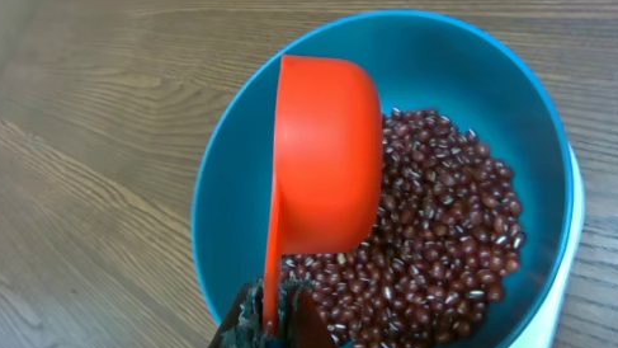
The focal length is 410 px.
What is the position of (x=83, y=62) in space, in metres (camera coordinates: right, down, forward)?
(-0.317, -0.156, 0.550)

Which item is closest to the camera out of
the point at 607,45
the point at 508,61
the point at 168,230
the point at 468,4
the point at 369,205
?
the point at 369,205

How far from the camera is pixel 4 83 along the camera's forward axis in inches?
26.41

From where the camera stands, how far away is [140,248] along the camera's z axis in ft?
1.234

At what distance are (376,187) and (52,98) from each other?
602 mm

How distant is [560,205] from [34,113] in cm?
65.5

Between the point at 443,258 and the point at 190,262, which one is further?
the point at 190,262

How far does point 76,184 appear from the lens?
18.17 inches

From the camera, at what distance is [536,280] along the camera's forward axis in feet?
0.520

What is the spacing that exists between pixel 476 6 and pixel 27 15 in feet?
2.558

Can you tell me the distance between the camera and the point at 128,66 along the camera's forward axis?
48.7 cm

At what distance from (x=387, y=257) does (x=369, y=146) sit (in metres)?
0.106

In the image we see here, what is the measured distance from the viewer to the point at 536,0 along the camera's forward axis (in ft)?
0.880

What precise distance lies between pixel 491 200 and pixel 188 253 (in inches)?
9.66

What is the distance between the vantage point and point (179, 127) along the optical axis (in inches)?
15.84

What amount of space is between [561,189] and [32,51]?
78.1cm

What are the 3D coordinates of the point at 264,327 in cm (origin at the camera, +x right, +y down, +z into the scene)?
(-0.8, 2.7, 7.3)

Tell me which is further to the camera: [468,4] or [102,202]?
[102,202]

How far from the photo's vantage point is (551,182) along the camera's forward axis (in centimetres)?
16.6

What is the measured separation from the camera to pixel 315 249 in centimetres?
11.8

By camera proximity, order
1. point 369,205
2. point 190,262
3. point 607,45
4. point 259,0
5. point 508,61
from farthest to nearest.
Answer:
point 259,0
point 190,262
point 607,45
point 508,61
point 369,205

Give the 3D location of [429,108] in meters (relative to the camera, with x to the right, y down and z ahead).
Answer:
(0.065, -0.036, 0.228)

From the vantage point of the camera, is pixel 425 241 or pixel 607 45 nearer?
pixel 425 241
